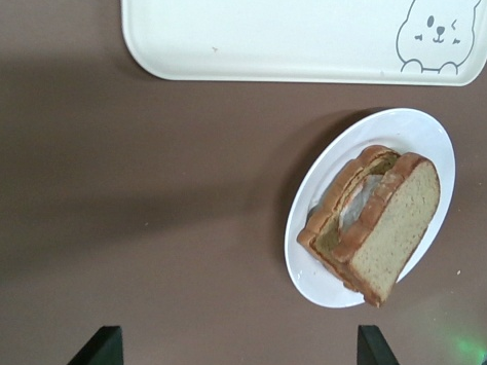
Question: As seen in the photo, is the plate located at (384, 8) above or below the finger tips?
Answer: In the photo, the plate located at (384, 8) is above the finger tips.

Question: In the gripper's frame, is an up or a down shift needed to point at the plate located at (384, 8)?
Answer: You'd move up.

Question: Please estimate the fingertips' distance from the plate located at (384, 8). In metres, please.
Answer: It measures 0.308 meters.

